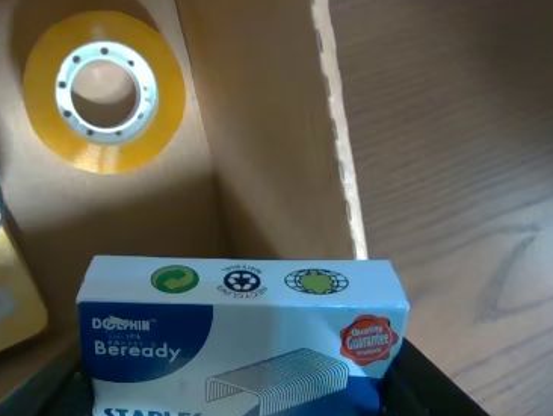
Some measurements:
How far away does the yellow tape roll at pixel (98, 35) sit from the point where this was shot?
about 16.5 cm

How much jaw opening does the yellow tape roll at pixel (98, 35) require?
about 5.4 cm

